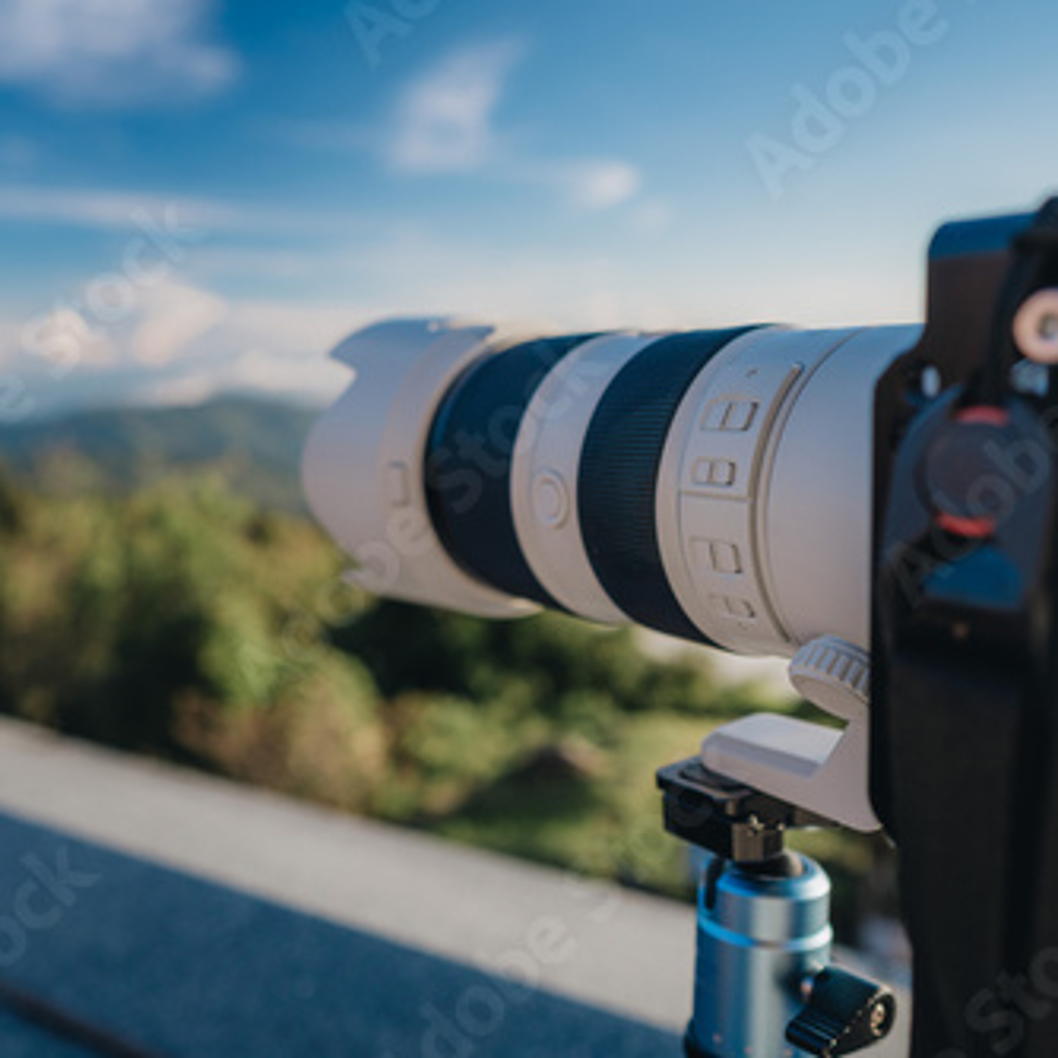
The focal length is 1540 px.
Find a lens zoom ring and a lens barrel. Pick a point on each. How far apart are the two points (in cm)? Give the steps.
Lens zoom ring: pixel (638, 476), depth ~ 43.3 cm
Lens barrel: pixel (609, 473), depth ~ 44.3 cm
Offset in the image plane ~ 0.7 cm
Depth offset = 44.3 - 43.3 = 1.0 cm
Distance = sqrt(offset in the image plane**2 + depth offset**2) = sqrt(0.7**2 + 1.0**2) = 1.2 cm
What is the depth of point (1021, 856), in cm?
32.5
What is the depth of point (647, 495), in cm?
43.0
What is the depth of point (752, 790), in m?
0.415
